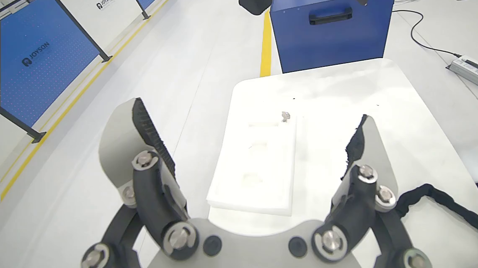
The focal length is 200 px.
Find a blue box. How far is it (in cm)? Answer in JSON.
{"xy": [308, 42], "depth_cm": 76.4}
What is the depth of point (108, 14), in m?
3.129
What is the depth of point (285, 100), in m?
0.693
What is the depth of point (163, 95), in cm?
199.9
